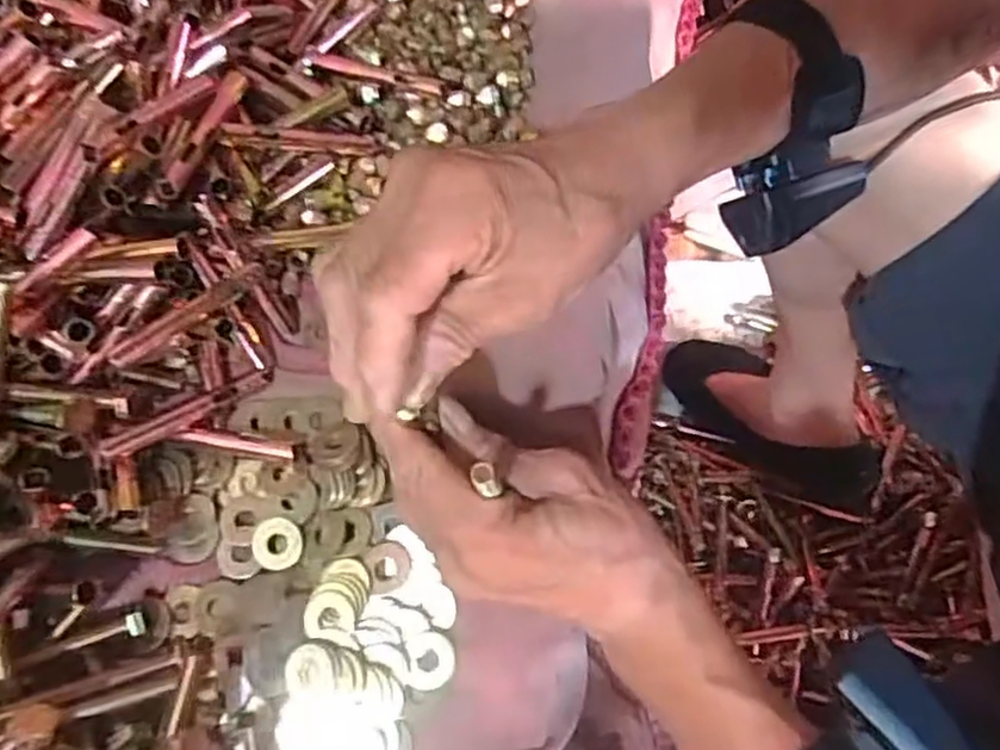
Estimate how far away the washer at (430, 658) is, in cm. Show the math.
Edge pixels: (431, 631), (431, 692)
True size ~ 2.8 cm
Apparent size = 692 - 631 = 61 px
Focal length ~ 800 px
Distance from the camera = focal length * true size / apparent size = 800 * 2.8 / 61 = 36.7 cm
